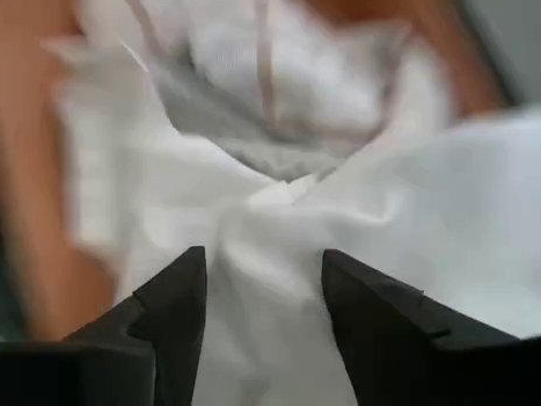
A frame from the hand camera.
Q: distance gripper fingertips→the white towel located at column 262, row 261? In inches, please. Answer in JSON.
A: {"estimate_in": 0.2}
